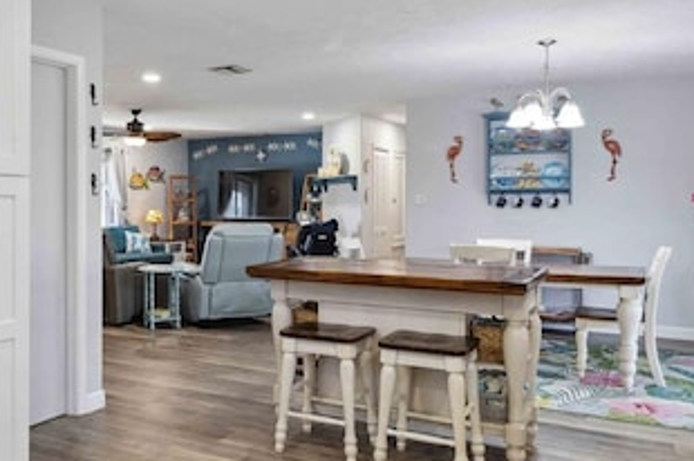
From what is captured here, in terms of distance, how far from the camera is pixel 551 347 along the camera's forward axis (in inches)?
253

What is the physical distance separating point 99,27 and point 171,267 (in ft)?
10.2

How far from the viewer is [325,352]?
11.4 feet

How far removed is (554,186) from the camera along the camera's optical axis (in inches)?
292

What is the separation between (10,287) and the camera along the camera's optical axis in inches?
105

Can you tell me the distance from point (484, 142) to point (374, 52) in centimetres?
249

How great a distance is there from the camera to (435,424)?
3.87 metres

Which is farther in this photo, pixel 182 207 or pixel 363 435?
pixel 182 207

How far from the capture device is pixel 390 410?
3.65m

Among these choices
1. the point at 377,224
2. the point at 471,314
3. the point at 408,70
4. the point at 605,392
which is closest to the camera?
the point at 471,314

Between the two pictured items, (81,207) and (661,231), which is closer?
(81,207)

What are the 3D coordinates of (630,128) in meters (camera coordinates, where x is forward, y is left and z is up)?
(7.16, -2.60, 0.96)

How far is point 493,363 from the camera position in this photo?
3696 millimetres

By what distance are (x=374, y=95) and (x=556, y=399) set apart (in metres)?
4.07

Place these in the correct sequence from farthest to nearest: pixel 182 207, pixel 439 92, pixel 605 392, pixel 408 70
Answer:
1. pixel 182 207
2. pixel 439 92
3. pixel 408 70
4. pixel 605 392

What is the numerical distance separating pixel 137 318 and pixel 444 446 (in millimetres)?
4318

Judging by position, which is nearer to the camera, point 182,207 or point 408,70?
point 408,70

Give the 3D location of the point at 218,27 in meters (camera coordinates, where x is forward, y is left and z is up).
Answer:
(4.62, 0.87, 1.35)

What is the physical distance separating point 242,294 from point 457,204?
98.3 inches

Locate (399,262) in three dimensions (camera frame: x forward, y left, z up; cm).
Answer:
(428, -29, -19)

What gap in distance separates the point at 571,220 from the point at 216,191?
6.67 metres

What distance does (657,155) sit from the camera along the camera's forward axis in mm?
7109

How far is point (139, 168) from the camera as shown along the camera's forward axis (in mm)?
11915
